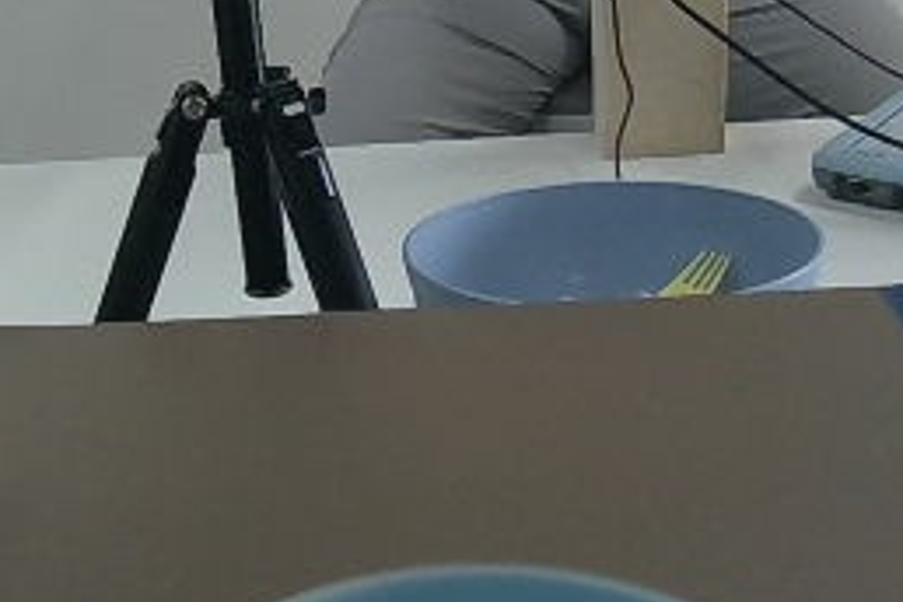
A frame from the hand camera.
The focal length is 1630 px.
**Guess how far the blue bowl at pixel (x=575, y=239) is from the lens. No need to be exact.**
0.84 metres

